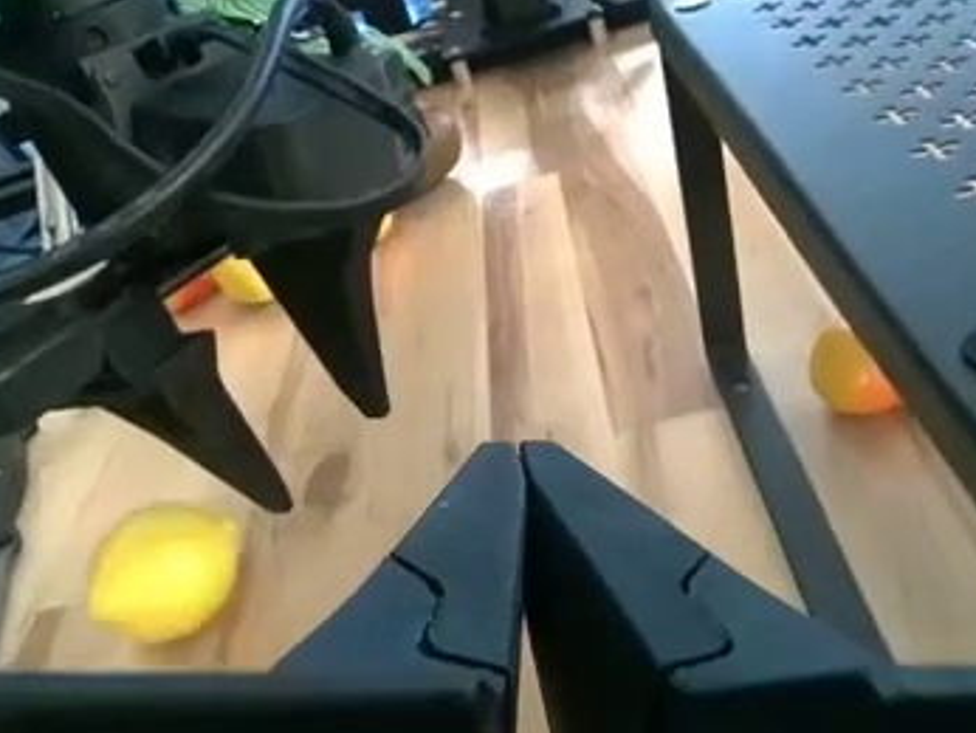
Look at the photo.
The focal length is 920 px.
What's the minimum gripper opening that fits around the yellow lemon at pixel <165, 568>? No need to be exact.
0.05 meters.
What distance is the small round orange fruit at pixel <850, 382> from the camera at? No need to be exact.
0.29 meters.
